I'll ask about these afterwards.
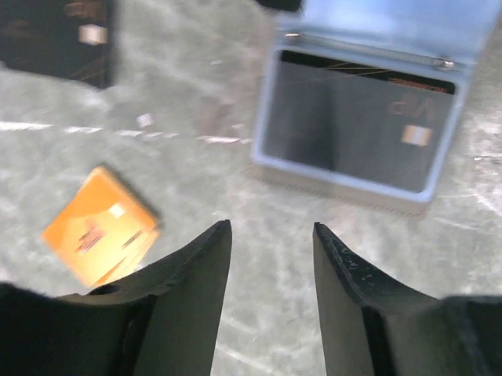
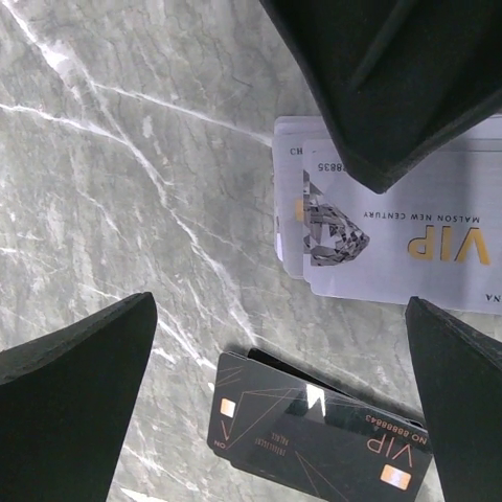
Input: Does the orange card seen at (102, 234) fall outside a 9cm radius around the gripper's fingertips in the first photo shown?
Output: yes
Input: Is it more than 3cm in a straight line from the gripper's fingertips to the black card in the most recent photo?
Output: yes
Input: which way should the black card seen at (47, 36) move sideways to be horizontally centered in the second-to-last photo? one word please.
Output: right
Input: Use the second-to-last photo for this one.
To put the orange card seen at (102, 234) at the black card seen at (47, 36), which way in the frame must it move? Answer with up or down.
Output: up
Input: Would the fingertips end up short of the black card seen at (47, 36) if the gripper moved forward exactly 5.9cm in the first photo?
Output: yes
